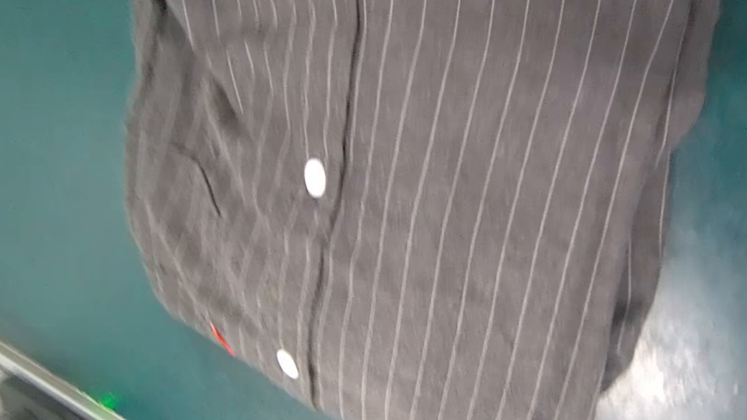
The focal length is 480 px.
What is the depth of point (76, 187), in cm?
33.1
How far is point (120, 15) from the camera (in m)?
0.28
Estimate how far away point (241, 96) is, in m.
0.21
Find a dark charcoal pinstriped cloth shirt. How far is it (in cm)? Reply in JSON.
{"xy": [417, 98], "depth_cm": 17.5}
